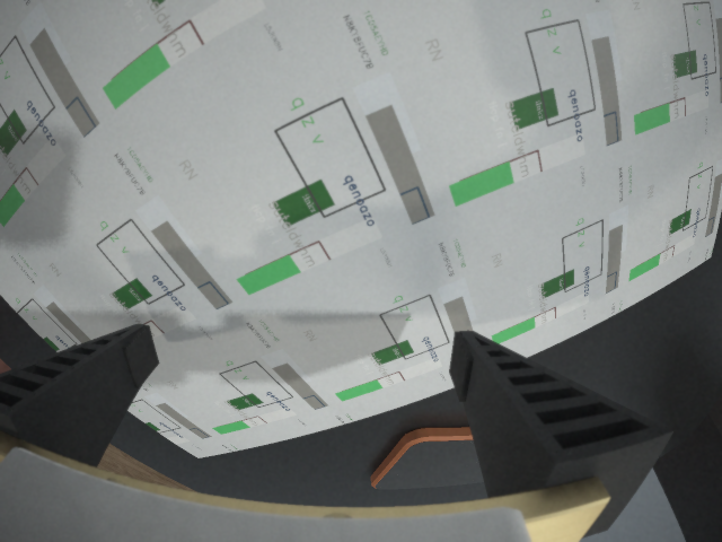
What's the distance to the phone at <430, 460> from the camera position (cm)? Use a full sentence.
The phone at <430, 460> is at a depth of 17.7 cm.
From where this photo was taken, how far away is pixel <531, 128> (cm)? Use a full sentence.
Pixel <531, 128> has a depth from the camera of 8.5 cm.
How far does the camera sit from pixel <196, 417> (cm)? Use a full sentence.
In this image, the depth of pixel <196, 417> is roughly 14.6 cm.
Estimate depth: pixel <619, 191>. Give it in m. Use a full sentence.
The camera is separated from pixel <619, 191> by 0.098 m.
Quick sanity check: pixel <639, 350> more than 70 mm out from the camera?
yep
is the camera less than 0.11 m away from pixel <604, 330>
nope
